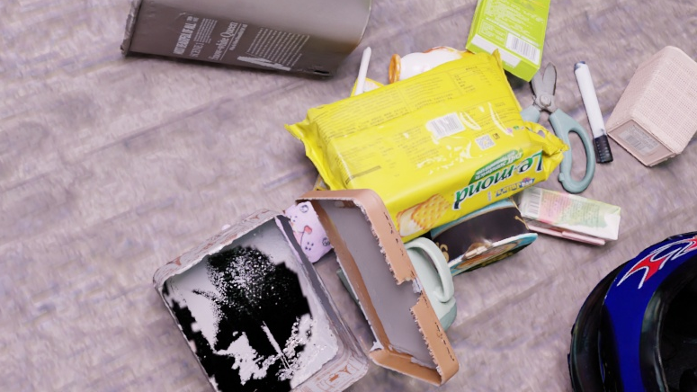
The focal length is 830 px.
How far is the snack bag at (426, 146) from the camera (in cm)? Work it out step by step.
Opposite edges: (287, 126), (566, 150)
Actual size ~ 27.8 cm
Apparent size = sqrt((566 - 287)**2 + (150 - 126)**2) = 280 px
Distance from the camera = focal length * actual size / apparent size = 830 * 27.8 / 280 = 82.4 cm
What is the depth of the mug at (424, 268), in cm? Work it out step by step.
Opposite edges: (337, 274), (452, 275)
Actual size ~ 11.4 cm
Apparent size = sqrt((452 - 337)**2 + (275 - 274)**2) = 115 px
Distance from the camera = focal length * actual size / apparent size = 830 * 11.4 / 115 = 82.3 cm
